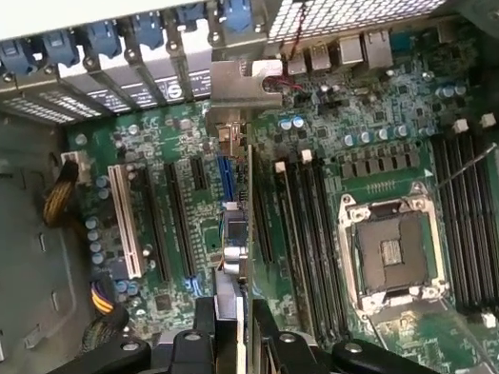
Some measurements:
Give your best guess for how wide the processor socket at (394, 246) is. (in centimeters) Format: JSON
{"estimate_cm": 7.7}
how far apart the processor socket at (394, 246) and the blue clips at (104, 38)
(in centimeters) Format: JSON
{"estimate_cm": 25.2}
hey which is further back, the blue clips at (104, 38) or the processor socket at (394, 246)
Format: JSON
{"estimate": "processor socket"}
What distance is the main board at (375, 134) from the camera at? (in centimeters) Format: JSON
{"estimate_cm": 28.4}
